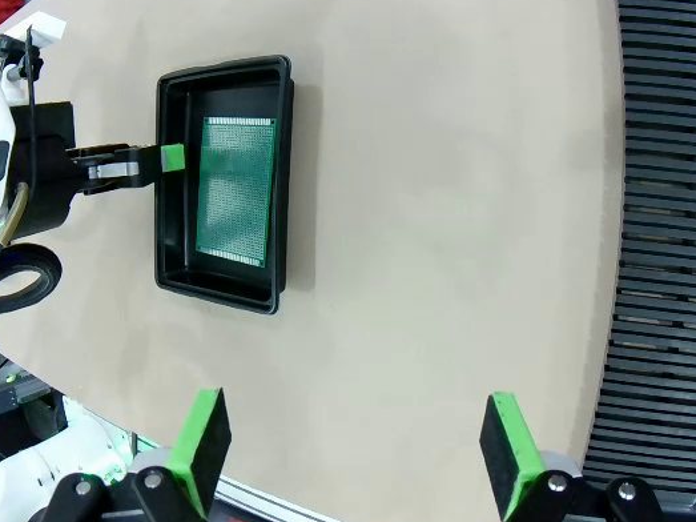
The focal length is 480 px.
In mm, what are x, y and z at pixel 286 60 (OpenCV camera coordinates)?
(-43, -142, 316)

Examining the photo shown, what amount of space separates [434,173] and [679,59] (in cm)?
17.5

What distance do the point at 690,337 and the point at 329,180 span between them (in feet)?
0.871

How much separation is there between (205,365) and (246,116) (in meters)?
0.234

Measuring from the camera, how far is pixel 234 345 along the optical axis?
41.5 cm

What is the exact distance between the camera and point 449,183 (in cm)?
30.6

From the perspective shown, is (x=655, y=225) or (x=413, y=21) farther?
(x=413, y=21)

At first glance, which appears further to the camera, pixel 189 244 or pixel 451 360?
pixel 189 244

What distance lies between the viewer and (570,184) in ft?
0.882

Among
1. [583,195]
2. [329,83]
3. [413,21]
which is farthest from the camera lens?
[329,83]

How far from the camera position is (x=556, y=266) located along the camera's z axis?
28.0cm

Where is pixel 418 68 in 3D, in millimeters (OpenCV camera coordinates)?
(47, -130, 302)

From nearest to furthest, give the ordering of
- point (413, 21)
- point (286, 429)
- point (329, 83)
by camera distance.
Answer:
point (413, 21) → point (329, 83) → point (286, 429)

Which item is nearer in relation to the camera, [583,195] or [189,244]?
[583,195]

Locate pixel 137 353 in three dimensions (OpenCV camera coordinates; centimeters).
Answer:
(-23.4, 10.2, 48.8)

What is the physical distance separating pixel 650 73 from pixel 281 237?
272mm

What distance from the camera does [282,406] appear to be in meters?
0.400

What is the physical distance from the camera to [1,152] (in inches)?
7.97

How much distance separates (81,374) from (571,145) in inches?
24.35

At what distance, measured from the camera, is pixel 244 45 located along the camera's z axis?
0.364 metres

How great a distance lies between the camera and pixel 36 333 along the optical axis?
0.616 metres

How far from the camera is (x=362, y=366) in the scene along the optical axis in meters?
0.356

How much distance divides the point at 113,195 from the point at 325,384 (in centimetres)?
30.5
